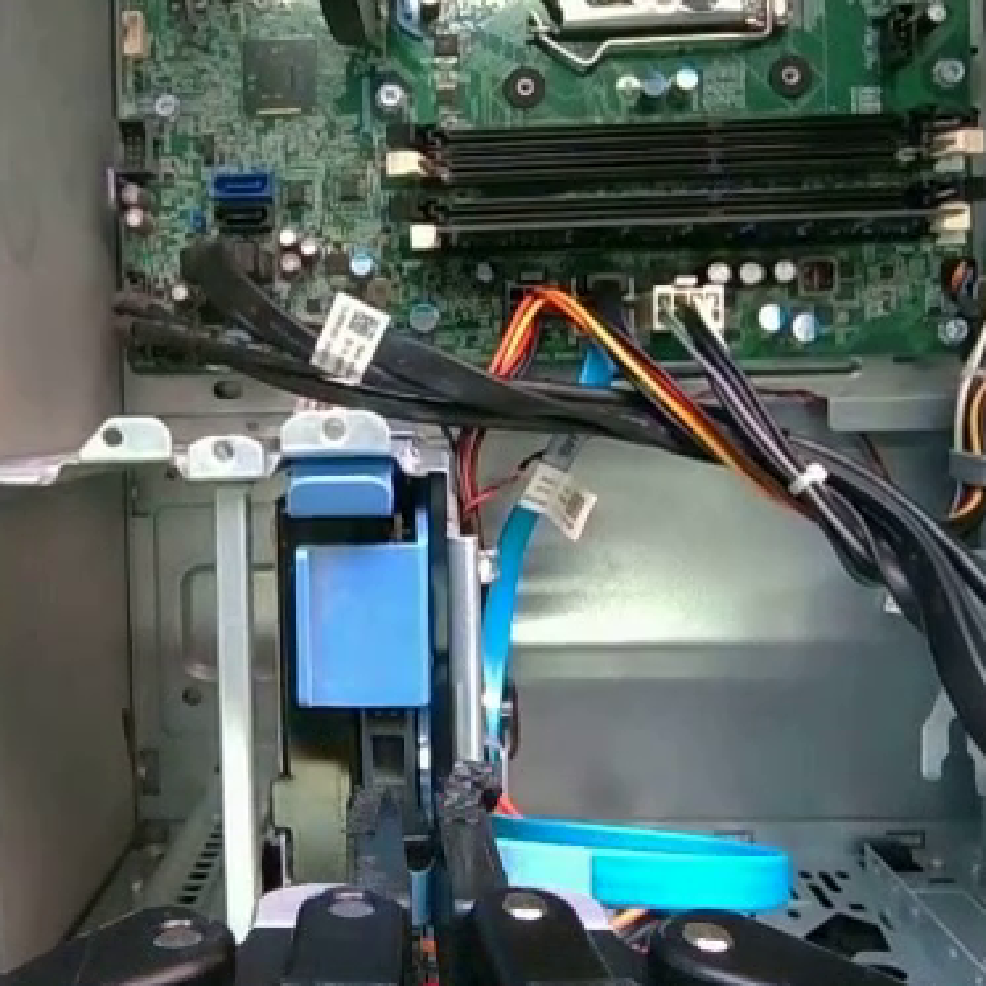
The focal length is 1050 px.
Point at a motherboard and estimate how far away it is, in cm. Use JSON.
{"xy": [474, 40], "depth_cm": 30.2}
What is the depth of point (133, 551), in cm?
32.6
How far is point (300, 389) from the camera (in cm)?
25.3
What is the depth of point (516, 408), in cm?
24.1
